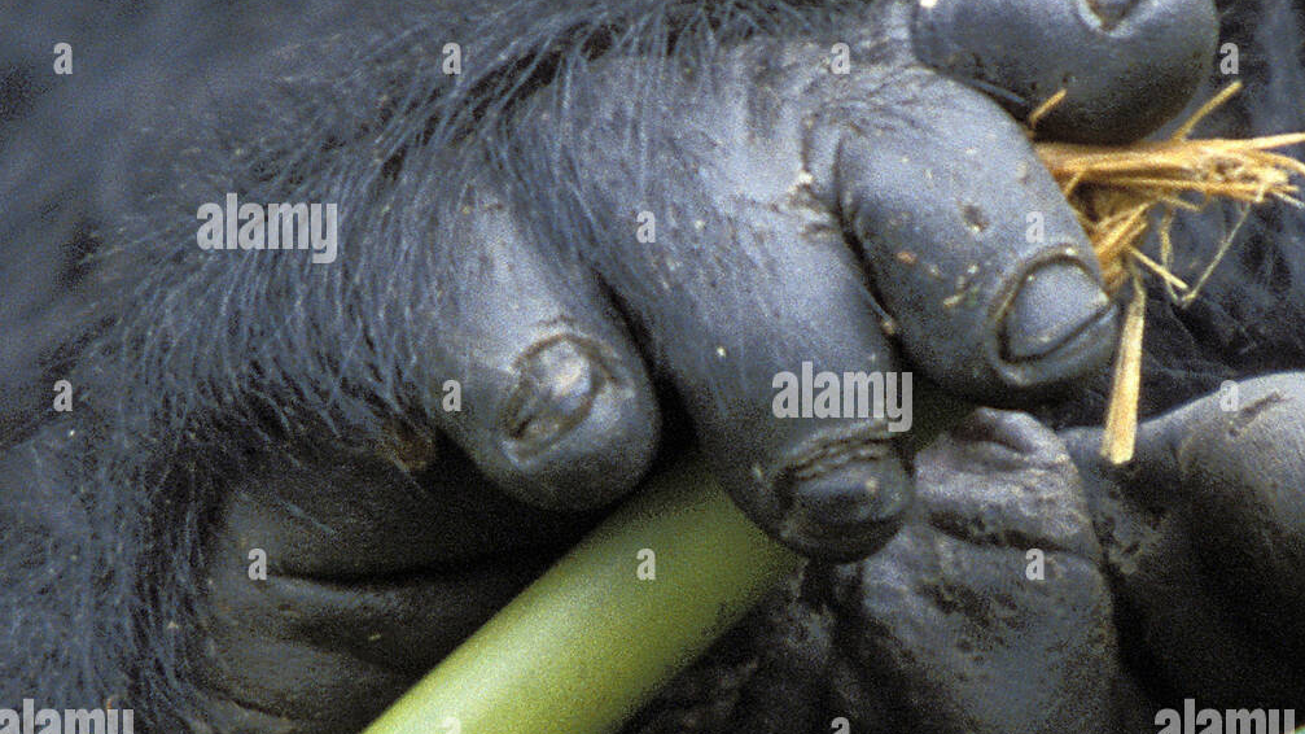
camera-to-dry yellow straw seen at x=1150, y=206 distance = 54.9cm
